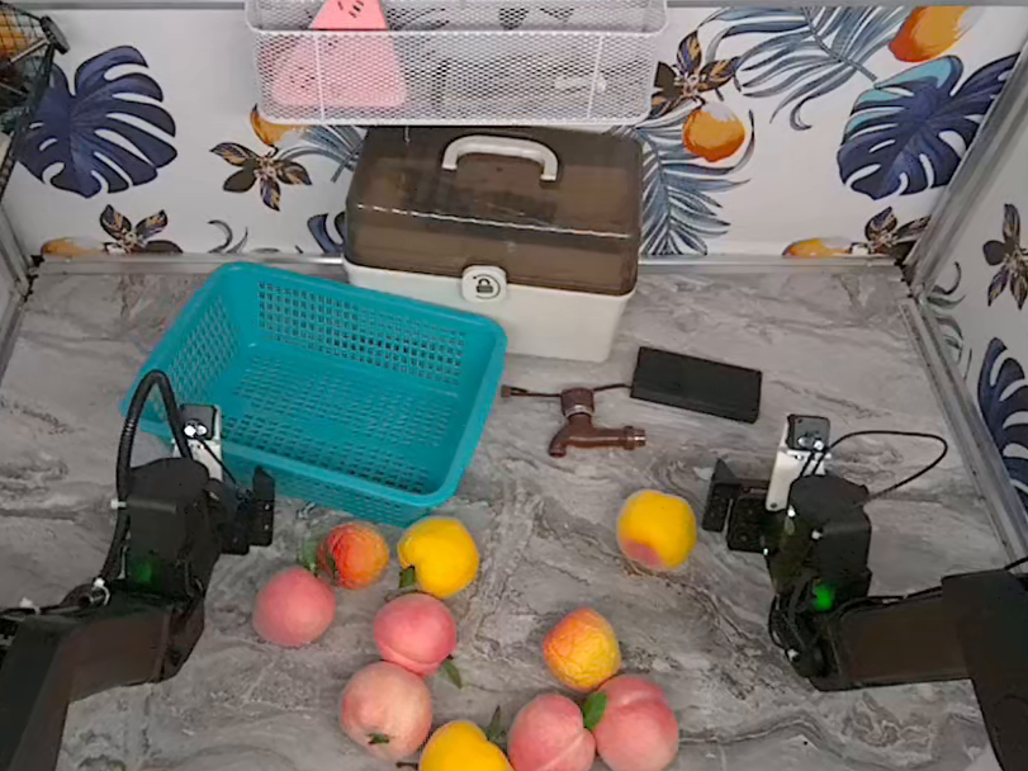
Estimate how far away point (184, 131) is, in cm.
112.6
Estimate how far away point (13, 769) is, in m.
0.456
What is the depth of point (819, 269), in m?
1.256
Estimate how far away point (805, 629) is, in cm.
74.4
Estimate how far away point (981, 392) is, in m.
1.150
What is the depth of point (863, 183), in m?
1.183
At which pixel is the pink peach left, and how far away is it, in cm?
(385, 709), 80.6 cm
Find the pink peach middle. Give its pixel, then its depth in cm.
(415, 633), 85.4 cm
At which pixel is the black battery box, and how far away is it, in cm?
(672, 378), 110.7 cm
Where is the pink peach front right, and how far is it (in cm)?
(638, 734), 79.8 cm
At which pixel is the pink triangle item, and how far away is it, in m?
(346, 58), 0.918 m
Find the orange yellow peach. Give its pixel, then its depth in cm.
(581, 646), 85.7 cm
